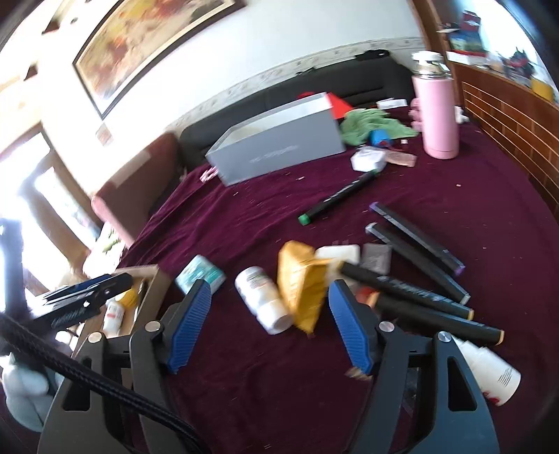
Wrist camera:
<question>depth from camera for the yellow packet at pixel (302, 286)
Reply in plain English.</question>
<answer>6.9 inches, roughly.</answer>
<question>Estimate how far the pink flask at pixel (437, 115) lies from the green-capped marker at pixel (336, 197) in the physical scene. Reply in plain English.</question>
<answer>About 8.6 inches apart.</answer>
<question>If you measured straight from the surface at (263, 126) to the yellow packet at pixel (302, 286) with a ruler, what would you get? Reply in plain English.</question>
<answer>~19.6 inches</answer>
